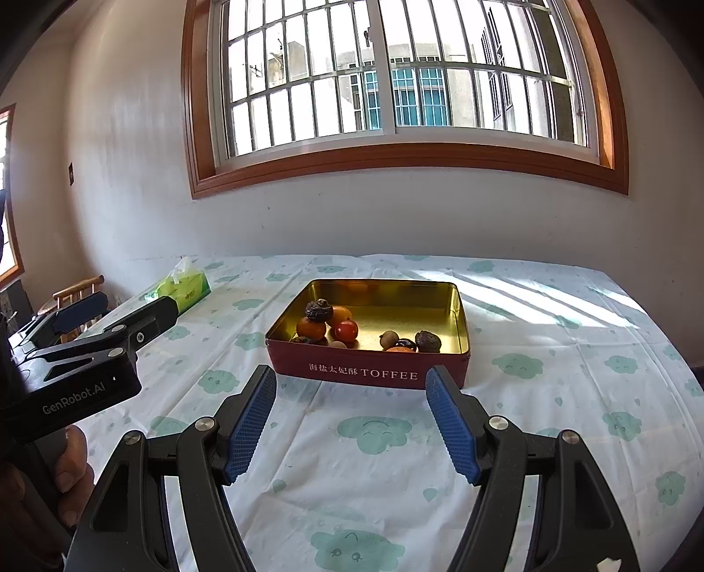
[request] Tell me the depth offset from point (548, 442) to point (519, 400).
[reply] About 17.5 centimetres further away.
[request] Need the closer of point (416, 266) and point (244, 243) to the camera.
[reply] That would be point (416, 266).
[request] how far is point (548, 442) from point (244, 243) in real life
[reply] I'd say 101.2 centimetres.
